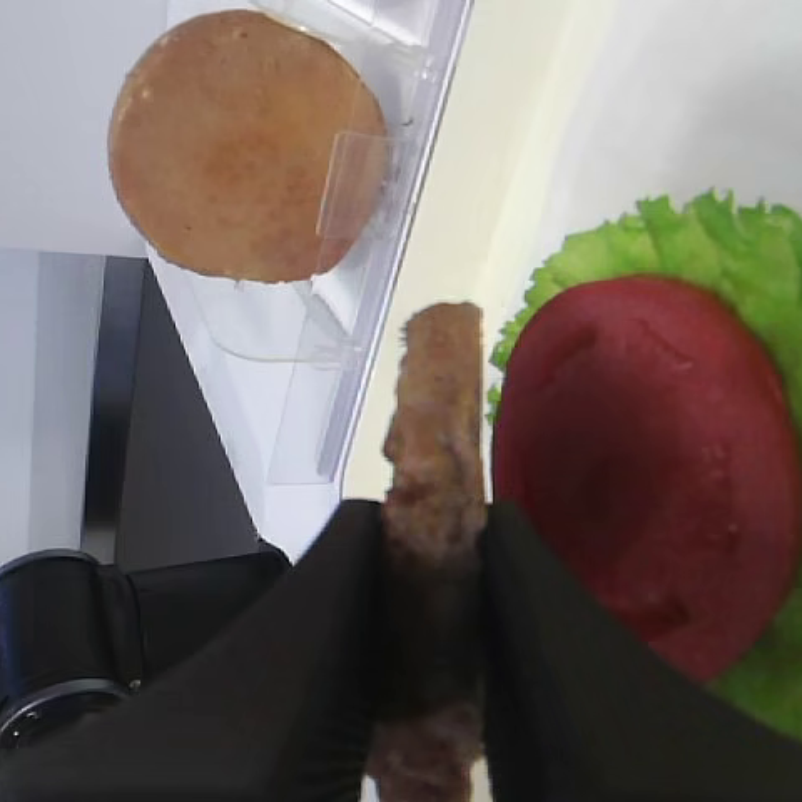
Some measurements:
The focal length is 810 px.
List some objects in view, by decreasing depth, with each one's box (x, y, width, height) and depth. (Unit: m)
1. clear plastic container: [169, 0, 302, 485], 0.354 m
2. brown round patty: [109, 10, 279, 272], 0.278 m

